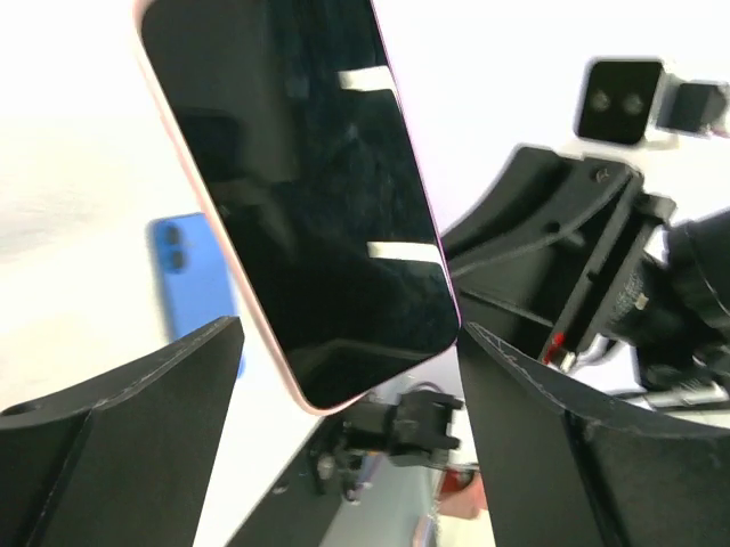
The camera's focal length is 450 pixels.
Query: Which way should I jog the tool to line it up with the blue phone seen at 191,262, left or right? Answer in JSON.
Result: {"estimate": "left"}
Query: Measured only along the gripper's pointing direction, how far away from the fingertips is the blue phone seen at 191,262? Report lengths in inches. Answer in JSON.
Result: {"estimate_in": 5.6}
